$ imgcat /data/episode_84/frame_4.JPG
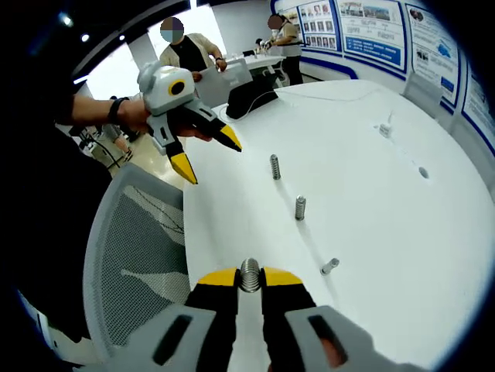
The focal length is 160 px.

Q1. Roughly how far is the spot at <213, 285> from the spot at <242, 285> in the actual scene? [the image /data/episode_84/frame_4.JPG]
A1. roughly 2.7 cm

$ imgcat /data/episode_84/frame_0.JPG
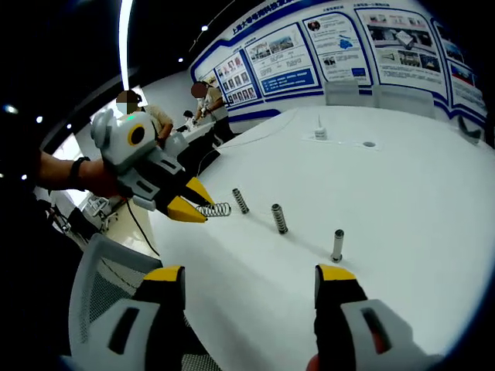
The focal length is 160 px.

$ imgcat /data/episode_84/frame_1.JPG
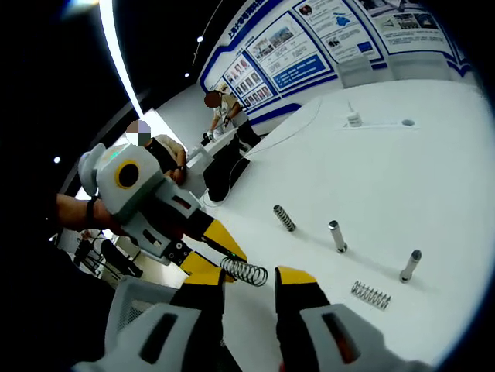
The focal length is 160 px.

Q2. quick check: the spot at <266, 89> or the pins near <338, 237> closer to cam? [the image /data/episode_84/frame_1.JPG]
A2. It's the pins near <338, 237>.

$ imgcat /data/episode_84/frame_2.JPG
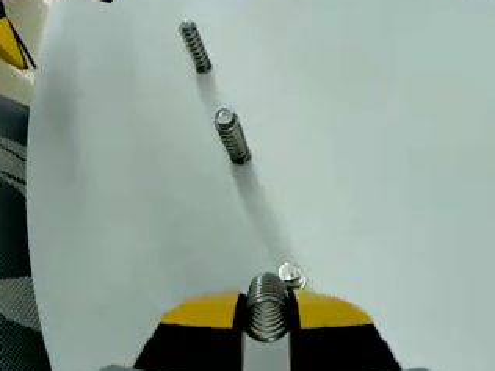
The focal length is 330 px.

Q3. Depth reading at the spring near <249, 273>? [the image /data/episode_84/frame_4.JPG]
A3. Estimated at 10.6 cm.

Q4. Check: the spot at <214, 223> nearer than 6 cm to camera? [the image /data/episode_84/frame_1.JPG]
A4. no

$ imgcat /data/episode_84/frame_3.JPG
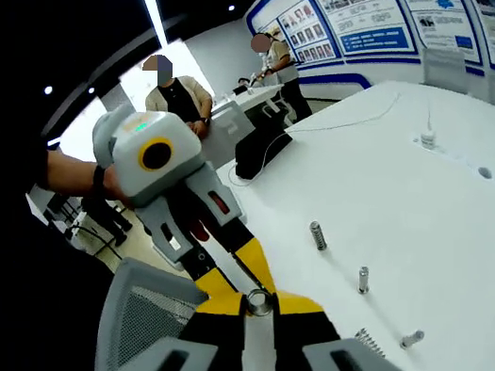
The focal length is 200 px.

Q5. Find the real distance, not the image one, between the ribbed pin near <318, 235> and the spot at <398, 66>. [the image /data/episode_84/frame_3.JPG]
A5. 242.4 cm or so.

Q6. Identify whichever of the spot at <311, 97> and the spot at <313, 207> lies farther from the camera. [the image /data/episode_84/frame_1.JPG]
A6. That would be the spot at <311, 97>.

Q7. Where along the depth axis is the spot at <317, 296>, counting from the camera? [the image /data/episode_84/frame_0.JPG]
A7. The spot at <317, 296> sits about 7.0 cm away.

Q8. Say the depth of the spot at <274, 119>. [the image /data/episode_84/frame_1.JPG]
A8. About 319.5 cm.

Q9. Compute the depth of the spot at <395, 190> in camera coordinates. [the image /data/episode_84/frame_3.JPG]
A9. That's 29.8 cm.

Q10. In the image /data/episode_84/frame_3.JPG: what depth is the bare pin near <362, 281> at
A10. Looks like 18.2 cm.

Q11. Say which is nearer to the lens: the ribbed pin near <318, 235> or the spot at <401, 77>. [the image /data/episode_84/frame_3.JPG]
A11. The ribbed pin near <318, 235> is closer to the camera.

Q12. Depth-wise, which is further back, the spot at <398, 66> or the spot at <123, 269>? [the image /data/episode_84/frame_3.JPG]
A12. The spot at <398, 66> is the farther one.

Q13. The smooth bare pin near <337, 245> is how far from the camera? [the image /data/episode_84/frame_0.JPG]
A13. 16.7 cm from the camera.

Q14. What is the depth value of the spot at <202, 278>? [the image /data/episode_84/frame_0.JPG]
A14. It's about 23.8 cm away.

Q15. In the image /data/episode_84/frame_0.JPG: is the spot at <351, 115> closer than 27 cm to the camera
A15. no

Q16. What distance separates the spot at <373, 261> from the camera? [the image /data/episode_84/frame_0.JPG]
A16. It's roughly 15.8 cm from the lens.

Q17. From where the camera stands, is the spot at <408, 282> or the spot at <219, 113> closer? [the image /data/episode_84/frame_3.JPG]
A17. The spot at <408, 282> is the nearer one.

